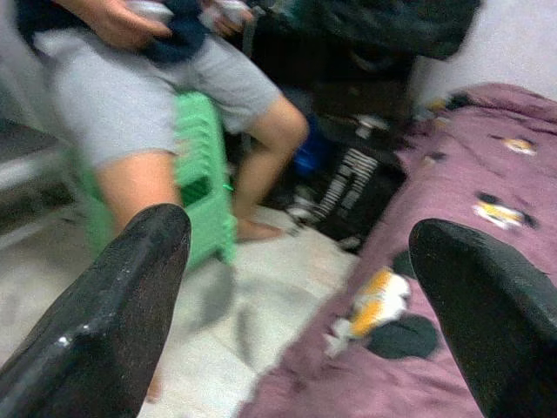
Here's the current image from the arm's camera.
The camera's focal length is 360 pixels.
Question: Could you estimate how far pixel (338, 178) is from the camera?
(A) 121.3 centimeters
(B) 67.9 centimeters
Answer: A

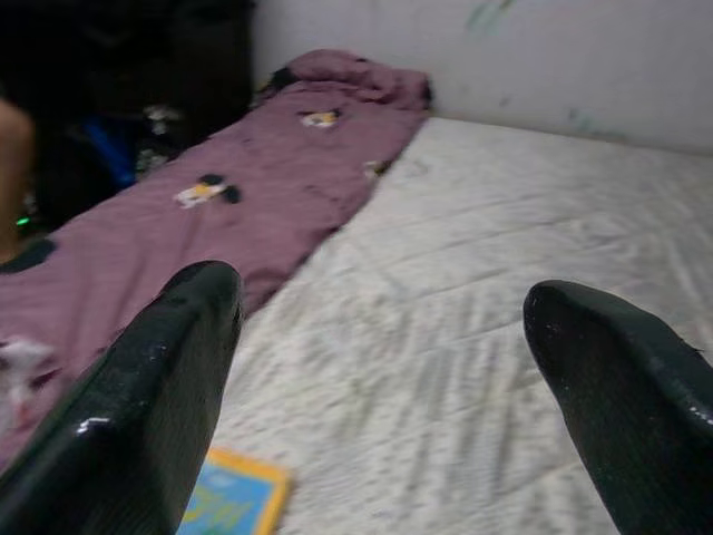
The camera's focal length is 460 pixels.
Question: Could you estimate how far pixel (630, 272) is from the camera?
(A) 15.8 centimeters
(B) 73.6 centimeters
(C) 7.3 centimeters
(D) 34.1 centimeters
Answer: B

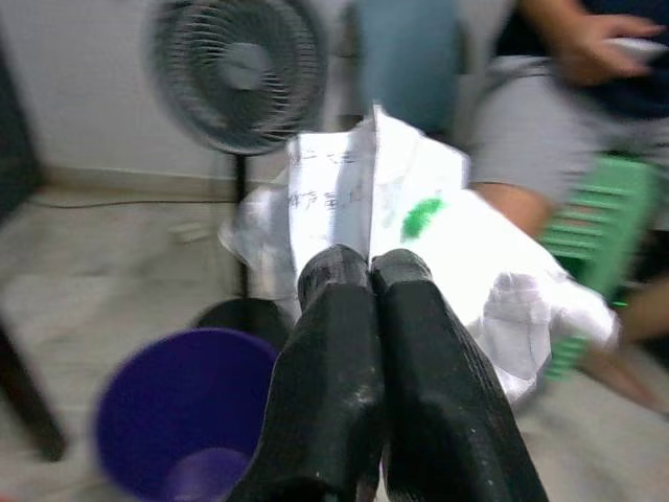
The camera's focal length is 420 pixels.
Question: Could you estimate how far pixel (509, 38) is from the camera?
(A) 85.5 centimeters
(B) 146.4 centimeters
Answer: A

